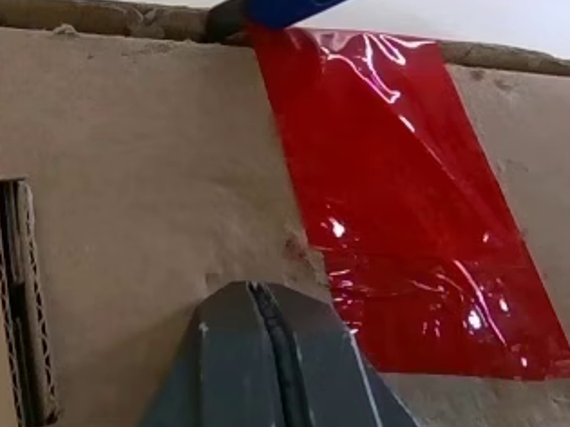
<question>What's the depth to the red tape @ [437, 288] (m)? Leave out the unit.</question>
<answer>0.116</answer>
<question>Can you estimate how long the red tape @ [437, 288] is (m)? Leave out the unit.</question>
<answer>0.067</answer>
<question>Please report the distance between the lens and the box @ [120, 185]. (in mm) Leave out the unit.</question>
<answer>103</answer>
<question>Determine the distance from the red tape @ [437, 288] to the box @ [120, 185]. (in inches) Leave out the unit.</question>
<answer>2.1</answer>
